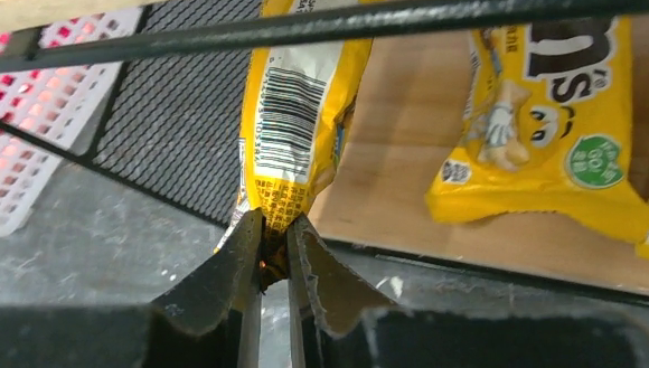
- the point at (168, 219) camera distance: 27.2cm
- distance camera to the point at (163, 142): 29.5cm
- farther of the point at (354, 21) and the point at (72, 106): The point at (72, 106)
- nearer to lens (the point at (555, 208) / the point at (162, 237)): The point at (555, 208)
